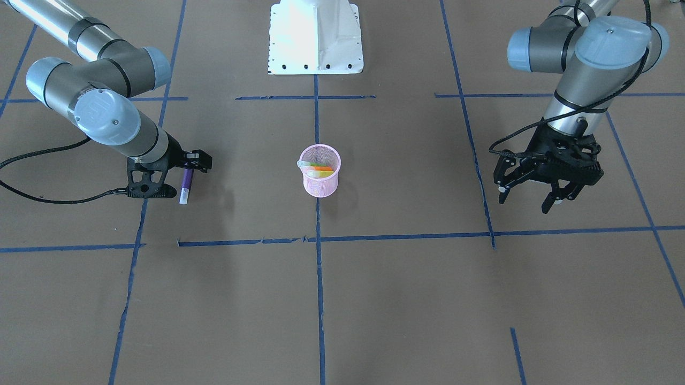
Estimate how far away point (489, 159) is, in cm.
94.1
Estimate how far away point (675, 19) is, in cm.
119.1
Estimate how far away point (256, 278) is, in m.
0.790
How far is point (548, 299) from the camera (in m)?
0.801
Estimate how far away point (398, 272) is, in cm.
80.9
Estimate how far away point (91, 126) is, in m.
0.532
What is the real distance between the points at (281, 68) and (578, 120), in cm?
74.5
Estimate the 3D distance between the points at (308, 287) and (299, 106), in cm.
47.5
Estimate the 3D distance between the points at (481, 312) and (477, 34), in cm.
81.4
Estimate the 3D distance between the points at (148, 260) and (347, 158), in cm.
50.5
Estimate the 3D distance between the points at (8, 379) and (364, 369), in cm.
67.5
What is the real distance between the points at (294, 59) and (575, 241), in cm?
84.8
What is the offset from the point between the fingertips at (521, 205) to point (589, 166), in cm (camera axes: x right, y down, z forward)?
0.7, -6.0, -18.0
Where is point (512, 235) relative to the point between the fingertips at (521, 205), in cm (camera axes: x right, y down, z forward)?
5.9, 7.4, 16.5
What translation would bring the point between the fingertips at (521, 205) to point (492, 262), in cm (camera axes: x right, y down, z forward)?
0.3, 13.2, 14.2
